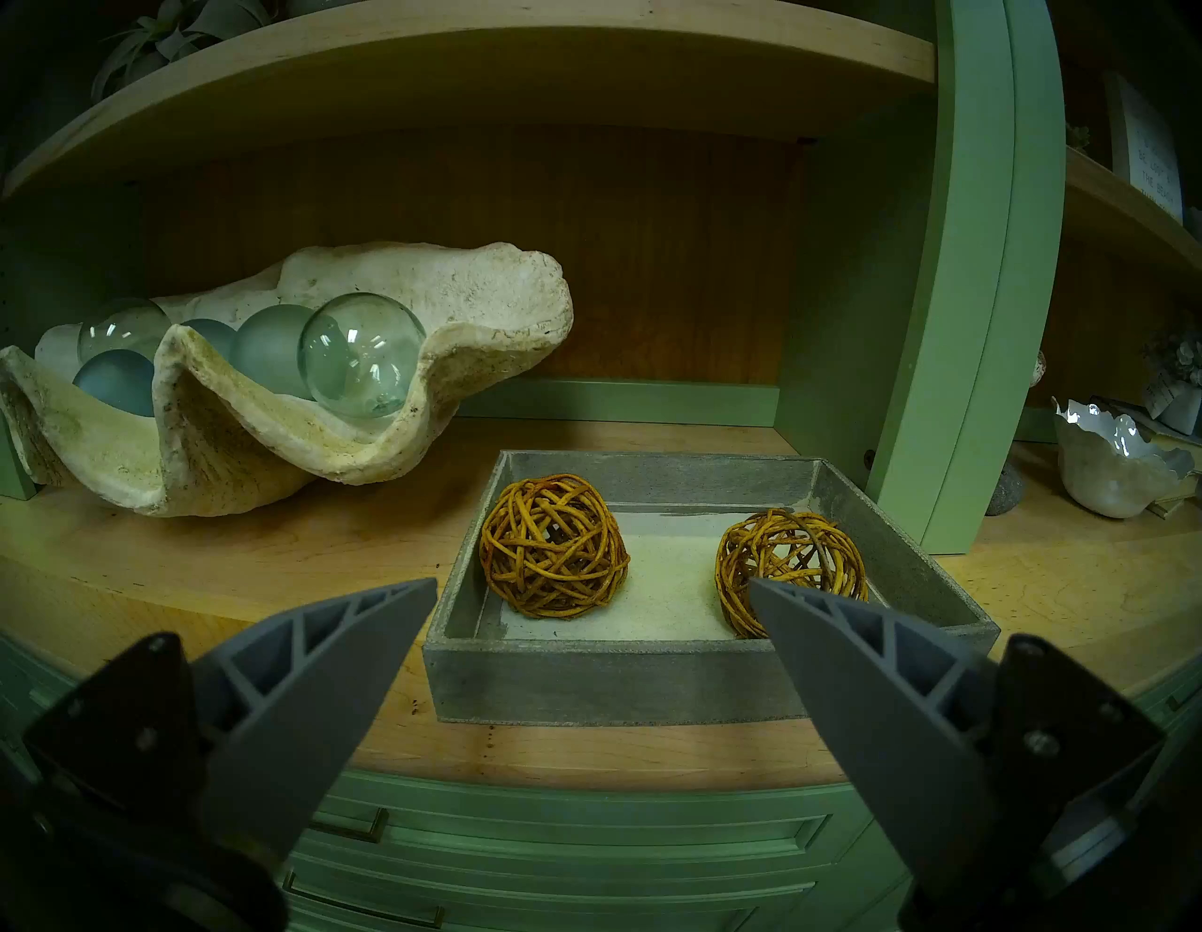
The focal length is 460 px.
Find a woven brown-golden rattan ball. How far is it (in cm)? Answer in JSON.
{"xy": [552, 551], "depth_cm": 23.2}
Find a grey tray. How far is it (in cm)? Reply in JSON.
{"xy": [657, 658], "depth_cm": 18.6}
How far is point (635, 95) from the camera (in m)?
0.35
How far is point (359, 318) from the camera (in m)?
0.32
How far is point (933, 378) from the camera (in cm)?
27.2
